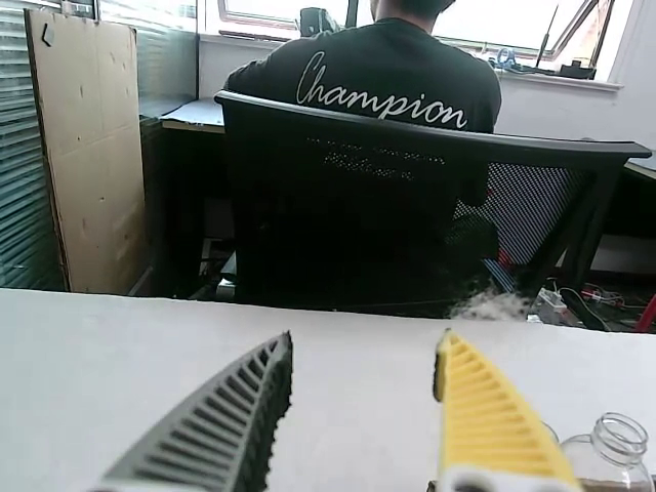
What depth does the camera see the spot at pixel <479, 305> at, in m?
The depth is 0.687 m.

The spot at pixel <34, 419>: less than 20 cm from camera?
no

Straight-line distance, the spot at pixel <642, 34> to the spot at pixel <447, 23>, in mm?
It's about 789 mm.

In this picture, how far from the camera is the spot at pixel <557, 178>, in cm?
About 52.6 cm.

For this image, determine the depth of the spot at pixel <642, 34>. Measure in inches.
Somewhere near 74.3 in.

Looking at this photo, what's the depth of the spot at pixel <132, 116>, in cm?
Roughly 120.4 cm from the viewpoint.

